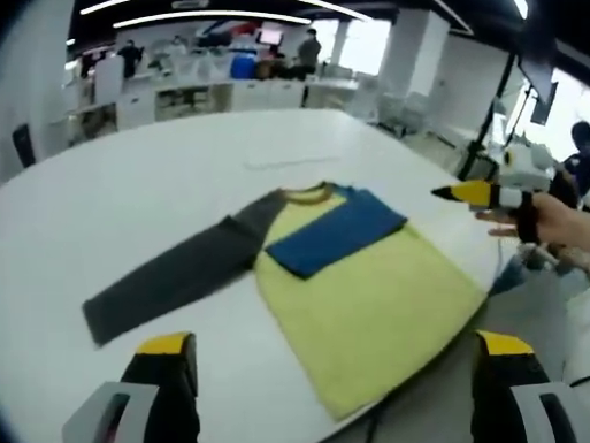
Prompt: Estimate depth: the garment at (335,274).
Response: The camera is 37.8 cm from the garment at (335,274).

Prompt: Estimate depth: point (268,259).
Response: The camera is 38.5 cm from point (268,259).

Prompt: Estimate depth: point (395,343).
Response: The camera is 28.5 cm from point (395,343).

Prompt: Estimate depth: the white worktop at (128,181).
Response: The camera is 53.7 cm from the white worktop at (128,181).

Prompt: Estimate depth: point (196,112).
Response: The camera is 363.1 cm from point (196,112).

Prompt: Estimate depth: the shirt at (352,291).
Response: The camera is 35.5 cm from the shirt at (352,291).

